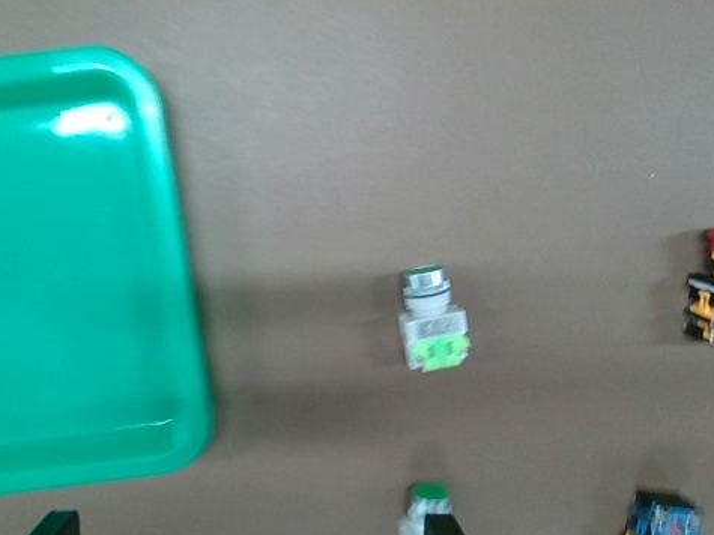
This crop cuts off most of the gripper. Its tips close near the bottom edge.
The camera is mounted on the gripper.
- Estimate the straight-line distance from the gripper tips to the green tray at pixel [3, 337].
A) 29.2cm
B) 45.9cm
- A) 29.2cm
